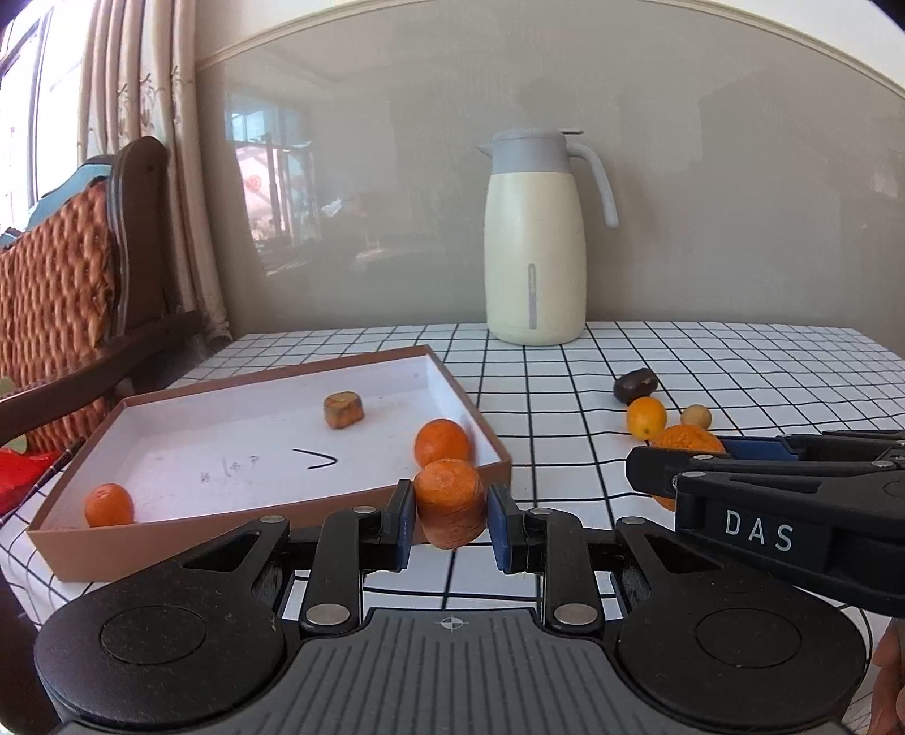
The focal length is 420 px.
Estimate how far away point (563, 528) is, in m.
0.091
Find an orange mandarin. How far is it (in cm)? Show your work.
Pixel: (443, 443)
Edge pixels: (413, 445), (470, 439)
Span in pixels = √((470 - 413)² + (445 - 439)²) = 57 px
True span ≈ 3.8 cm
Distance from the camera = focal length × true span / span in pixels = 420 × 3.8 / 57 = 28.0 cm
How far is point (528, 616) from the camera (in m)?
0.060
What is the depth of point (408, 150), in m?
0.551
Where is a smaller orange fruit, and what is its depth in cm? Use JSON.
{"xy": [109, 504], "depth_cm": 21.0}
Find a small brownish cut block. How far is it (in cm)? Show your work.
Pixel: (343, 409)
Edge pixels: (323, 414), (363, 405)
Span in pixels = √((363 - 323)² + (414 - 405)²) = 41 px
True span ≈ 3.4 cm
Distance from the camera = focal length × true span / span in pixels = 420 × 3.4 / 41 = 34.8 cm
